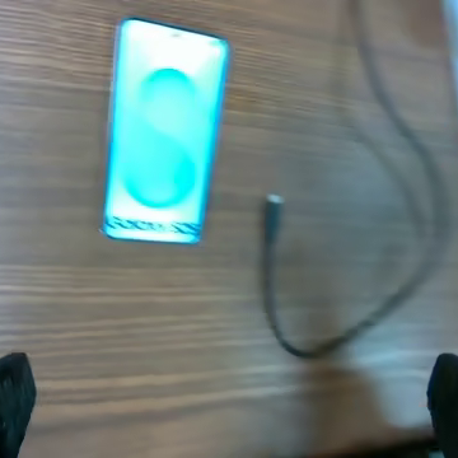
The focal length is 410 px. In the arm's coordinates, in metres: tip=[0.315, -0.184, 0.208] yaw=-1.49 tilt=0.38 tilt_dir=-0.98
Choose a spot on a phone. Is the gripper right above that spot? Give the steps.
Phone: at (172, 57)
Where the gripper would land: (135, 200)
Gap right in the picture ≈ 0.028 m
Gap up in the picture ≈ 0.094 m
Picture right, in the arm's axes = (cos(yaw), sin(yaw)) = (cos(-1.49), sin(-1.49)) = (0.081, -0.997)
Picture up, in the arm's axes = (-sin(yaw), cos(yaw)) = (0.997, 0.081)
Move = gap right × picture right + gap up × picture up = 0.028 × (0.081, -0.997) + 0.094 × (0.997, 0.081) = (0.096, -0.020) m
Target = tip + move = (0.315, -0.184) + (0.096, -0.020) = (0.411, -0.204) m
Length of the move = √(0.096² + (-0.020)²) = 0.098 m
Lined up (within 0.02 m)? 0.098 ≥ 0.02, so no
